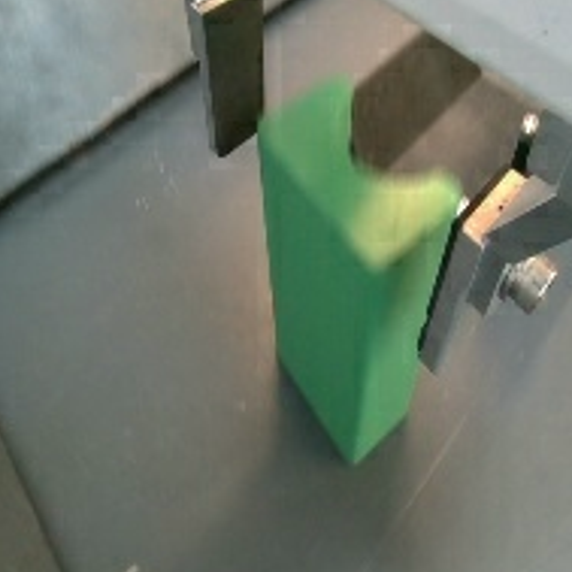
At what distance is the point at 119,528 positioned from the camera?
19.5 centimetres

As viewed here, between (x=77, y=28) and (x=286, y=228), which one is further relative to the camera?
(x=77, y=28)

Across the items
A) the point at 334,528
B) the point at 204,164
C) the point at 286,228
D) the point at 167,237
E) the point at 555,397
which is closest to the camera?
the point at 286,228

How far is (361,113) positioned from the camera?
270mm

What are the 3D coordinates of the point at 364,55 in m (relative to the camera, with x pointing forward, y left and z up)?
(0.350, -0.058, 0.126)

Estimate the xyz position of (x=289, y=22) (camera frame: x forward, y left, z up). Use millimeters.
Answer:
(375, -3, 153)

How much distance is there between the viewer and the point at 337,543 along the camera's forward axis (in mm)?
189

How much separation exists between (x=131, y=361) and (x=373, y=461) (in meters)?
0.122

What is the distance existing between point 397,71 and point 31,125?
0.721 feet

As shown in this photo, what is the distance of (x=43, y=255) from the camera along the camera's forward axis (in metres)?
0.270

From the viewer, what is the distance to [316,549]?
0.616 ft

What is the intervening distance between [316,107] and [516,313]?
0.473ft

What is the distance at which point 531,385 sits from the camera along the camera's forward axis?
0.718 feet

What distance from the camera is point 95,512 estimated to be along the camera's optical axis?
19.8 cm

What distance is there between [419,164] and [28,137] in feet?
0.764

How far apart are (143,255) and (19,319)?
0.068m

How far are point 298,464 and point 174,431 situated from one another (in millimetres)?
58

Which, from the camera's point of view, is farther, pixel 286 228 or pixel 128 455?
pixel 128 455

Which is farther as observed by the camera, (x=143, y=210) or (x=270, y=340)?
(x=143, y=210)

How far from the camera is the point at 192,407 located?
221 mm

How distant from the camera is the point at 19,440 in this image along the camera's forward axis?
21.6 centimetres

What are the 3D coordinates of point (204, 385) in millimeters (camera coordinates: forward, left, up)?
(226, 39, -36)

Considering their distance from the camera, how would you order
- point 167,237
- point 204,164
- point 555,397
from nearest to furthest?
point 555,397, point 167,237, point 204,164
